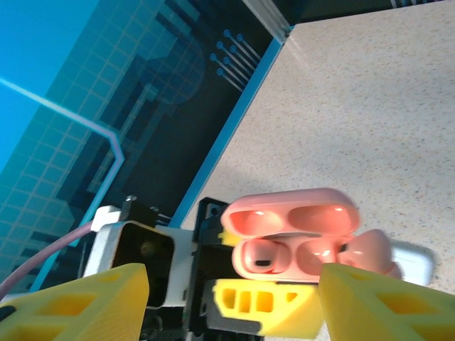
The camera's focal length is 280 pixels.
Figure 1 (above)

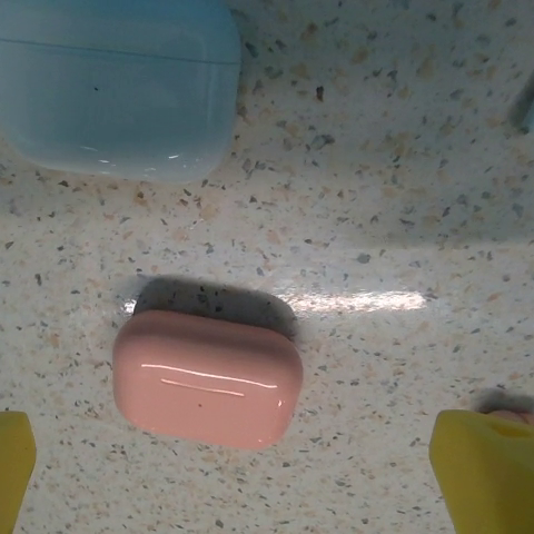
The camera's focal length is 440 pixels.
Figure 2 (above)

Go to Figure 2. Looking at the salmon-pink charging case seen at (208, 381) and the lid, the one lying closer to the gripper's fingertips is the salmon-pink charging case.
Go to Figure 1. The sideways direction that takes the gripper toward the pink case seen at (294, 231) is right.
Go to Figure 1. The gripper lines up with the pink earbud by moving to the right.
